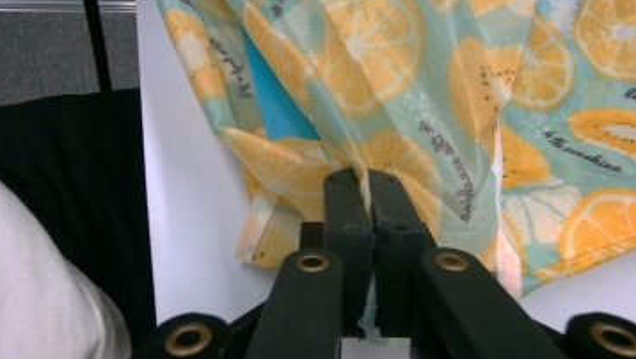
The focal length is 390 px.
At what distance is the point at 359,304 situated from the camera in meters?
0.080

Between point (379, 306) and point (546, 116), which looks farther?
point (546, 116)

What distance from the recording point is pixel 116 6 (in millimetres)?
1081

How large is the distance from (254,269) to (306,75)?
0.233 ft

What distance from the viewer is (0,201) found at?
20.1cm

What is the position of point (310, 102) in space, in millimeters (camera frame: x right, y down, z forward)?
(-2, -22, 112)

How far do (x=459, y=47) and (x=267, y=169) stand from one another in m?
0.063

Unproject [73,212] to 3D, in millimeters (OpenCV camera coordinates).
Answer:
(-163, 22, 259)

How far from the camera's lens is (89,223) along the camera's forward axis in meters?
0.261

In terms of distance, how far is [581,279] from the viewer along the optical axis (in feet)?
0.511

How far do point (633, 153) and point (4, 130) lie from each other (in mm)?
366

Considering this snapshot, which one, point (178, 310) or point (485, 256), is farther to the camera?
point (178, 310)

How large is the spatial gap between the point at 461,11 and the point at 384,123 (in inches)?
1.68

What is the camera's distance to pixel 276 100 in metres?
0.142

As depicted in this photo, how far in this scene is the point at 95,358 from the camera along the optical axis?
0.574ft

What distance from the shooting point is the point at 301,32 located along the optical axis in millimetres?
135

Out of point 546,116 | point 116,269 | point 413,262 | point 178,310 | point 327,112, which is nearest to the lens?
point 413,262
